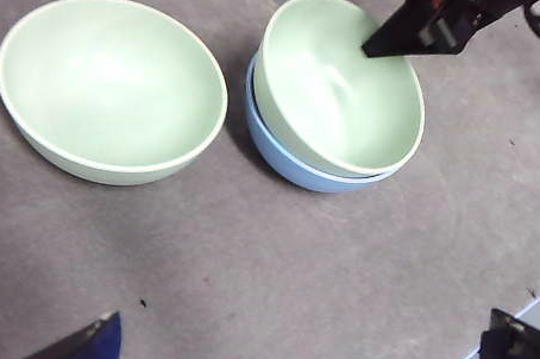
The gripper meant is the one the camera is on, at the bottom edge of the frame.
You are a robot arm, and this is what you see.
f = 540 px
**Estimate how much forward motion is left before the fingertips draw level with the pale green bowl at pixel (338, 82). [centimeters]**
35.8 cm in the pointing direction.

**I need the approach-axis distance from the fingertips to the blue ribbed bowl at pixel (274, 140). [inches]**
About 10.1 in, forward only.

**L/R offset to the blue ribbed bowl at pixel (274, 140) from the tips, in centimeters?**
Around 2.2 cm left.

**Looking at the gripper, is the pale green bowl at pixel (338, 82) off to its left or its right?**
Easy: right.

